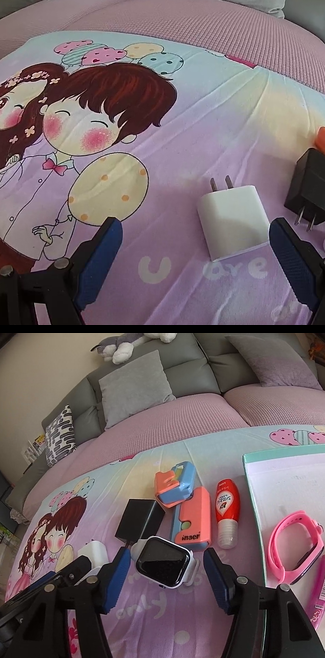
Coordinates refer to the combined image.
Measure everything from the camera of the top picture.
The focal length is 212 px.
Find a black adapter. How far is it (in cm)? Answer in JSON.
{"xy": [314, 191], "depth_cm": 14.4}
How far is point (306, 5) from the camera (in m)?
0.563
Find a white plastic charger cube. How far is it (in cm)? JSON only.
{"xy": [233, 222], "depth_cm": 12.8}
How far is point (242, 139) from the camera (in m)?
0.193
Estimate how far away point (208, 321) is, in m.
0.106
